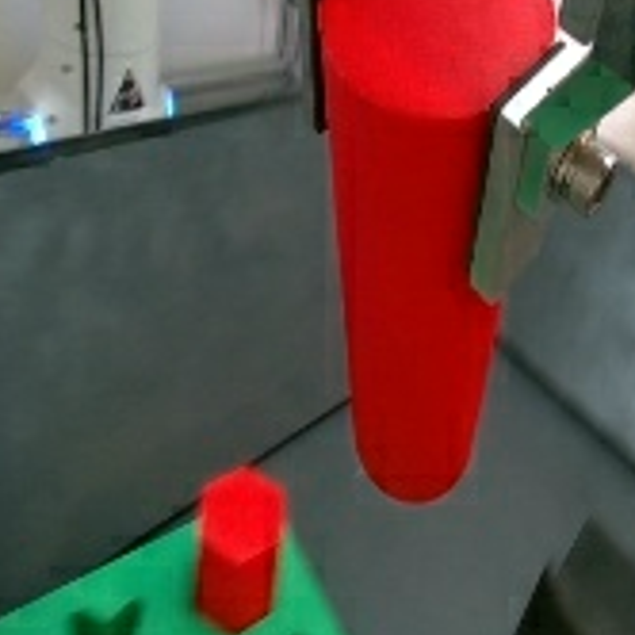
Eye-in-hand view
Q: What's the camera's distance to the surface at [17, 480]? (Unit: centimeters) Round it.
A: Around 40 centimeters.
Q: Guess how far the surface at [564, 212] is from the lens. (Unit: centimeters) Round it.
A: Maybe 64 centimeters.
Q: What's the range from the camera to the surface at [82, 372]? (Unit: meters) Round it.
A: It's 0.42 meters away.
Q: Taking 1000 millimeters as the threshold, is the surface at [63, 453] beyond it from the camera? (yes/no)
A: No.
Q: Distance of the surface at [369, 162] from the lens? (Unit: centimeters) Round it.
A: Roughly 12 centimeters from the viewpoint.
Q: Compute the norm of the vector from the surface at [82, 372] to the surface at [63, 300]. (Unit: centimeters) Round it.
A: Estimated: 4 centimeters.
